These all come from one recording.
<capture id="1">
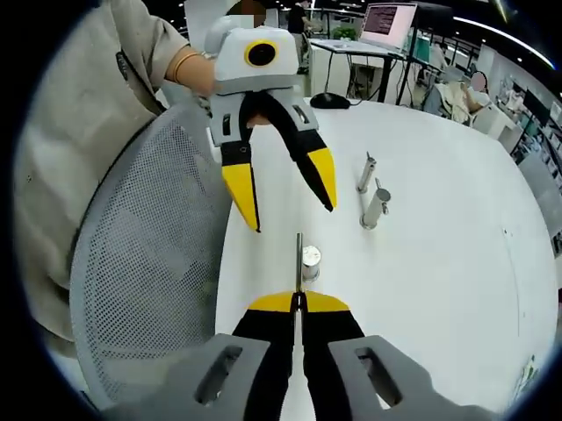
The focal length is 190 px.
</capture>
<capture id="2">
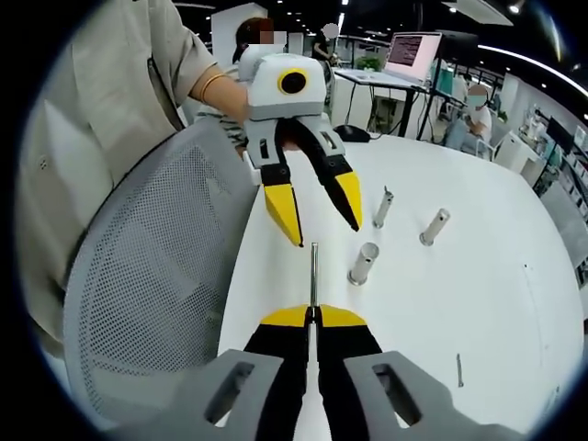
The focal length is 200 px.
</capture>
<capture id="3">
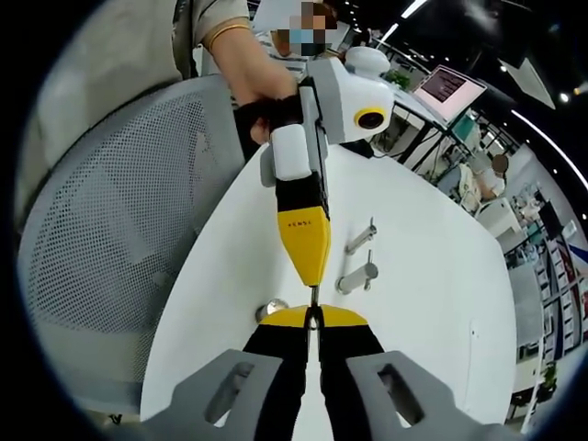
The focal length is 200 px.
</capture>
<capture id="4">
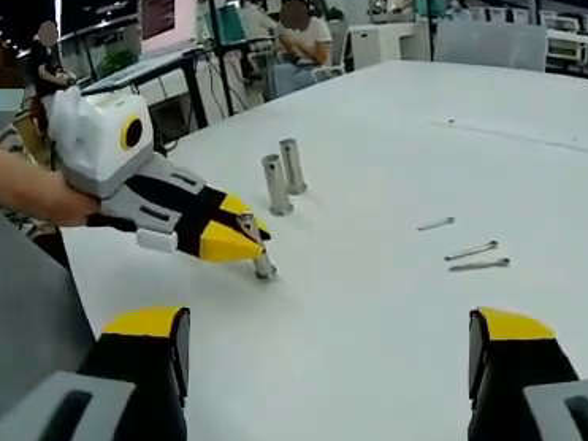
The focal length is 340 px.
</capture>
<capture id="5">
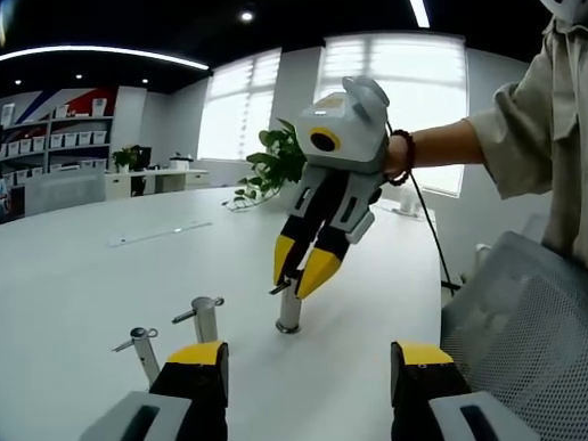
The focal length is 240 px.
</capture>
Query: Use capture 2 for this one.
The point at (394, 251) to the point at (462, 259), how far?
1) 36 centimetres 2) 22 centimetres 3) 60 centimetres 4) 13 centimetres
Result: 4
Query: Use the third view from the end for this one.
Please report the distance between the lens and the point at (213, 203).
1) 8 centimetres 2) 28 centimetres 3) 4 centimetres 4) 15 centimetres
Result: 2
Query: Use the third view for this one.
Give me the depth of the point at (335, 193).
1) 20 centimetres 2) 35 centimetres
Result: 2
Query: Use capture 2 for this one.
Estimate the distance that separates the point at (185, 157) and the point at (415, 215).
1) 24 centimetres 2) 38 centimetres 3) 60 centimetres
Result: 2
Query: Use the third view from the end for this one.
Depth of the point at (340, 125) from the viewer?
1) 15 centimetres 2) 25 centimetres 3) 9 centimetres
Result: 1
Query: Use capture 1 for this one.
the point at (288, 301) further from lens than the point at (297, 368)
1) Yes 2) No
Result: 2
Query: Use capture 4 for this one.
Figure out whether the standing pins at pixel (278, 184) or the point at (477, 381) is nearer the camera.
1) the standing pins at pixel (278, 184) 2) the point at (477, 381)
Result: 2
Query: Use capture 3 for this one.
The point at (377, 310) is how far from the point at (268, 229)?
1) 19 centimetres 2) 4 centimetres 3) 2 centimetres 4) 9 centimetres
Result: 1
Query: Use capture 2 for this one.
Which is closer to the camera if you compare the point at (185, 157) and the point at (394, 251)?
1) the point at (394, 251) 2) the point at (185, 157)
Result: 2
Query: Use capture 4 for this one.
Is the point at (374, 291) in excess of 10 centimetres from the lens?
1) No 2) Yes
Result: 2
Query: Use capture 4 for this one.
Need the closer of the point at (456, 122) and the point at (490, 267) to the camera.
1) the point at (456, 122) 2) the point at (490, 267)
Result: 2
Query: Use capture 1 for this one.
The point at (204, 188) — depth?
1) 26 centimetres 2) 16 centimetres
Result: 1
